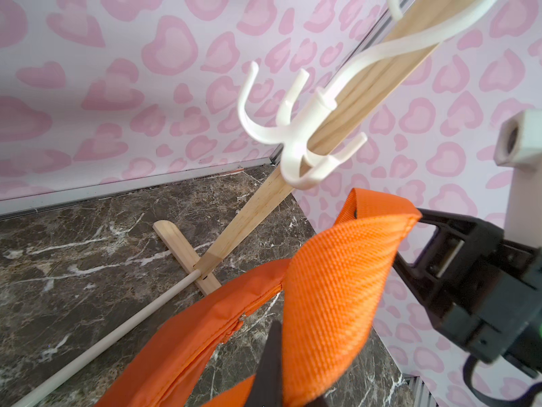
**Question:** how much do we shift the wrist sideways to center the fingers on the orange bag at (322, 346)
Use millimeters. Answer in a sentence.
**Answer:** The left/right displacement of the orange bag at (322, 346) relative to the tool tip is 11 millimeters to the right.

